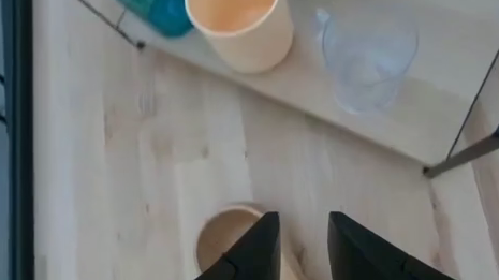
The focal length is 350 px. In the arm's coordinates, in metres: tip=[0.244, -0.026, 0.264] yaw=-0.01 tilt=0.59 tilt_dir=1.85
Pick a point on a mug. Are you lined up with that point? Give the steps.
Mug: at (235, 1)
Where the gripper would land: (330, 241)
Offset right in the image ≈ -0.080 m
Offset up in the image ≈ 0.226 m
Image right, in the arm's axes = (cos(yaw), sin(yaw)) = (cos(-0.01), sin(-0.01)) = (1.000, -0.010)
Image up, in the arm's axes = (-sin(yaw), cos(yaw)) = (0.010, 1.000)
Move = offset right · image right + offset up · image up = -0.080 · (1.000, -0.010) + 0.226 · (0.010, 1.000) = (-0.078, 0.227) m
Goal = tip + move = (0.244, -0.026) + (-0.078, 0.227) = (0.166, 0.201) m
Distance to move = √((-0.078)² + 0.227²) = 0.240 m
Lined up (within 0.02 m)? 0.240 ≥ 0.02, so no
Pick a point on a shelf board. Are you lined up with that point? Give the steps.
Shelf board: at (465, 4)
Where the gripper would land: (330, 241)
Offset right in the image ≈ 0.139 m
Offset up in the image ≈ 0.222 m
Image right, in the arm's axes = (cos(yaw), sin(yaw)) = (cos(-0.01), sin(-0.01)) = (1.000, -0.010)
Image up, in the arm's axes = (-sin(yaw), cos(yaw)) = (0.010, 1.000)
Move = offset right · image right + offset up · image up = 0.139 · (1.000, -0.010) + 0.222 · (0.010, 1.000) = (0.141, 0.221) m
Goal = tip + move = (0.244, -0.026) + (0.141, 0.221) = (0.385, 0.195) m
Distance to move = √(0.141² + 0.221²) = 0.262 m
Lined up (within 0.02 m)? 0.262 ≥ 0.02, so no
